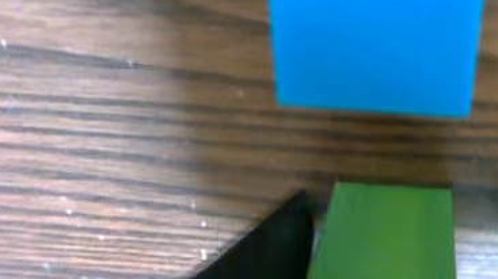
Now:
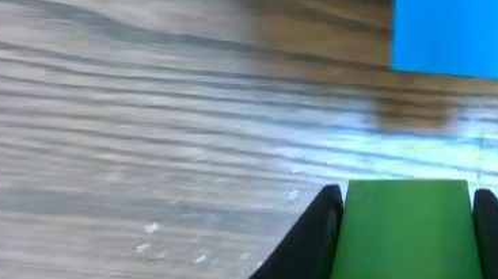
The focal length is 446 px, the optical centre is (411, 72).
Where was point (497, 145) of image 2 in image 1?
[473, 191]
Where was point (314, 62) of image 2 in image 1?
[206, 82]
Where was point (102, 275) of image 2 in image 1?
out of view
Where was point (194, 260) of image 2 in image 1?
out of view
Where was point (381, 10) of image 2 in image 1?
hidden
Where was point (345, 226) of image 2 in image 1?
on the gripper
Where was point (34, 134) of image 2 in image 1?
out of view
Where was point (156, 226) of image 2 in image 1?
out of view
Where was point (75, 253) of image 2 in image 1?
out of view
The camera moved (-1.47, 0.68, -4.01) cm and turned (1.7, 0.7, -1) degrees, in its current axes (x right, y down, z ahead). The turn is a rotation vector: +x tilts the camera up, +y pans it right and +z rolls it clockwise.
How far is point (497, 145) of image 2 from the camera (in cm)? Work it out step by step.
In image 1: (473, 191)
Lens distortion: small
Without the rotation = (473, 191) rotated by (-1.7, -0.7, 1) degrees = (466, 206)
Parallax in y = 206 - 145 = 61 px
Pixels from centre = 206 - 72 = 134 px
Depth = (focal length · move down - pixels from centre · move ahead) / parallax = (446 · 0.68 - 134 · (-4.01)) / 61 = (303.28 - (-537.34)) / 61 = 840.62 / 61 = 13.8 cm
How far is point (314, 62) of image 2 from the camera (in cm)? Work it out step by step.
In image 1: (206, 82)
Lens distortion: small
Without the rotation = (206, 82) rotated by (-1.7, -0.7, 1) degrees = (199, 92)
Parallax in x = 199 - 314 = -115 px
Pixels from centre = 199 - 411 = -212 px
Depth = (focal length · move right - pixels from centre · move ahead) / parallax = (446 · (-1.47) - (-212) · (-4.01)) / (-115) = (-655.62 - 850.12) / (-115) = -1505.74 / (-115) = 13.1 cm
